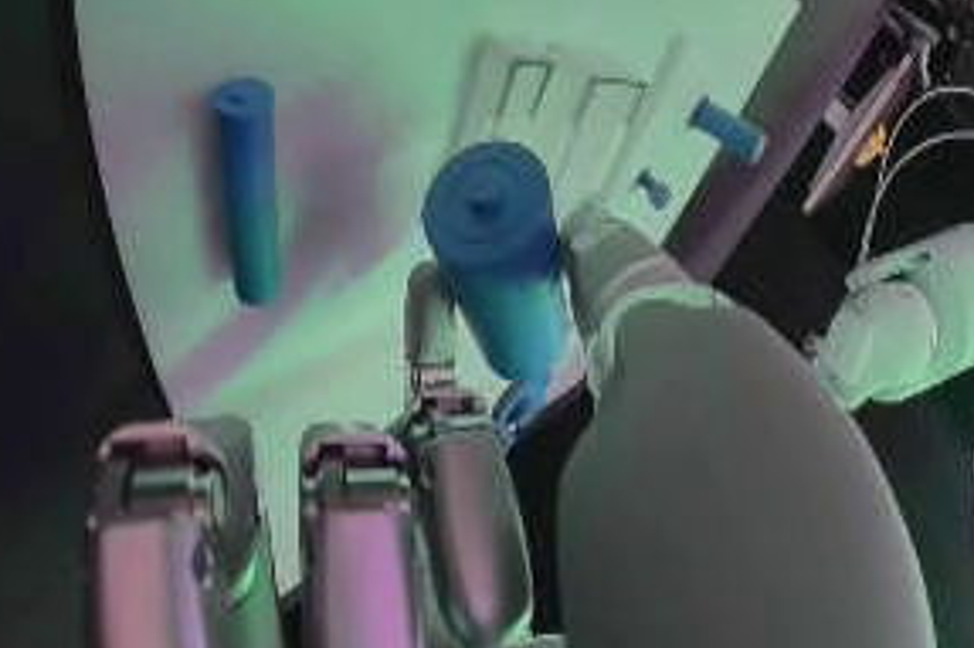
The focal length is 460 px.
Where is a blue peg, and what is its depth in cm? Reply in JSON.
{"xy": [246, 181], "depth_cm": 8.7}
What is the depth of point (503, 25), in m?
0.13
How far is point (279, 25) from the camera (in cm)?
8.3
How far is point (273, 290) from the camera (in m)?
0.11
